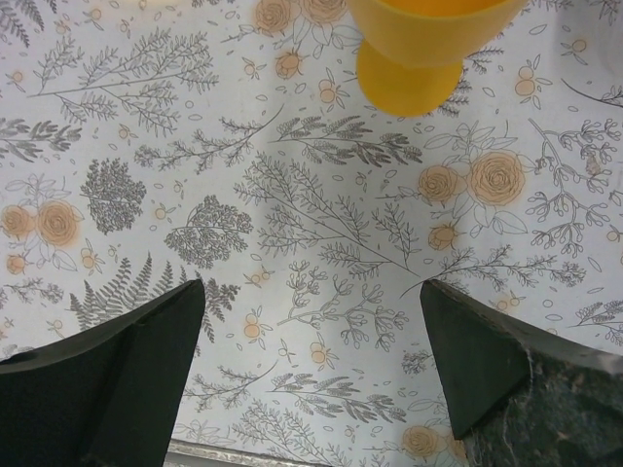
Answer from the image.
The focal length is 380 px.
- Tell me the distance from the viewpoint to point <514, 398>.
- approx. 81 millimetres
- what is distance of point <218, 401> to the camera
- approx. 321 millimetres
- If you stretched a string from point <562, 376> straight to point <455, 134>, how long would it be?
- approx. 238 millimetres
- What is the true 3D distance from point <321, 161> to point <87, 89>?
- approx. 205 millimetres
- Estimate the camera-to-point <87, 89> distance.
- approx. 311 millimetres
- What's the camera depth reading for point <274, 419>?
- approx. 315 millimetres
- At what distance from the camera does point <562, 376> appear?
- approx. 65 millimetres
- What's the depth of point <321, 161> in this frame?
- approx. 289 millimetres
